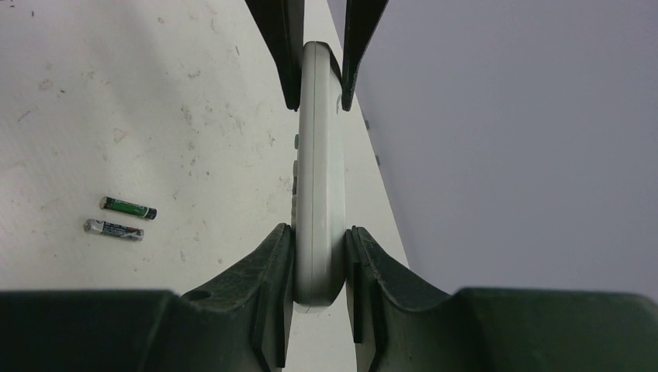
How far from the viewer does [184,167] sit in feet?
1.110

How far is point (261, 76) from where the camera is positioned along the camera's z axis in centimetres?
47.8

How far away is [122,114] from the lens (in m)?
0.295

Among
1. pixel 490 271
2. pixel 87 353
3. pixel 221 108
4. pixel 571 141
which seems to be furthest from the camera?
pixel 490 271

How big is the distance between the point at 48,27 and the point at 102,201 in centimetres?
14.2

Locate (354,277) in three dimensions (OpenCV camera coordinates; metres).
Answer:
(0.008, 0.028, 0.102)

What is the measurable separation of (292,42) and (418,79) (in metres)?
0.631

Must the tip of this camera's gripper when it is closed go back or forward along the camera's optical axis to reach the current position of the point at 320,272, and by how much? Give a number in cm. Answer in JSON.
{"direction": "back", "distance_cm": 2.9}

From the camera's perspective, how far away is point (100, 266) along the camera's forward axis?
25.6cm

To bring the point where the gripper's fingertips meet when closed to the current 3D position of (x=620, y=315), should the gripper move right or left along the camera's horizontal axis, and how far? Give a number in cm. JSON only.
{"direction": "right", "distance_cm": 3.1}

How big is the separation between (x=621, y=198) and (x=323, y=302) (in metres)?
0.744

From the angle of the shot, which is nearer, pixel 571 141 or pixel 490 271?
pixel 571 141

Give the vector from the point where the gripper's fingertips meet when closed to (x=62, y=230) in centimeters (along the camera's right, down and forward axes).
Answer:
(-18.7, 1.4, 9.0)

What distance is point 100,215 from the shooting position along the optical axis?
0.264 meters

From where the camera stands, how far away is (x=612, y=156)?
0.609m

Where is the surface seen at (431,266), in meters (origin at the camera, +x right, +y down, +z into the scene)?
(0.264, 0.205, 0.844)

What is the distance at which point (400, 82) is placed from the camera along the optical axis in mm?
753

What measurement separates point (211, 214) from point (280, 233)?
256 millimetres

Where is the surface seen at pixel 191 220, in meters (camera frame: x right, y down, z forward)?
(-0.134, 0.035, 0.333)

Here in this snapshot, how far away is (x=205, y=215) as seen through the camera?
34.9 cm

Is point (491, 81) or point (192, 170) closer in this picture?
point (192, 170)

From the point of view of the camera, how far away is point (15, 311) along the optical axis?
3.2 centimetres

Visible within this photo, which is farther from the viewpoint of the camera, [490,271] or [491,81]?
[490,271]

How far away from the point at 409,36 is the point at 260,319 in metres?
0.762

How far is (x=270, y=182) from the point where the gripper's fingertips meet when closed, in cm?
30.9

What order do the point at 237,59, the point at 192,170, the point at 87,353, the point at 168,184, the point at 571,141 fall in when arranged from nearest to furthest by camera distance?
the point at 87,353
the point at 168,184
the point at 192,170
the point at 237,59
the point at 571,141

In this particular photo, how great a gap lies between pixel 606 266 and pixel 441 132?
1.373ft
